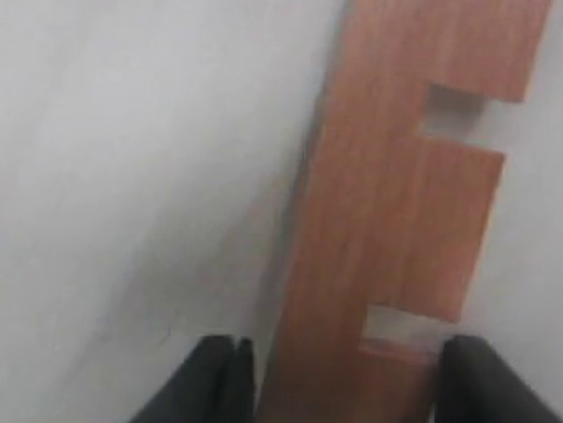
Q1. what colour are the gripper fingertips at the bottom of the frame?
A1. The gripper fingertips are black.

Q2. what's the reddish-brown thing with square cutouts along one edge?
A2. a notched wooden piece

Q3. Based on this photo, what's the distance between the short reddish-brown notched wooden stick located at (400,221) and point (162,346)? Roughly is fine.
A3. about 5 centimeters

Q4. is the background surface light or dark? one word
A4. Light

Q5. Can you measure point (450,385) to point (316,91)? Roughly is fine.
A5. about 5 centimeters

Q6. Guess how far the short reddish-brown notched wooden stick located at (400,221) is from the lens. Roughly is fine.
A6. about 12 centimeters

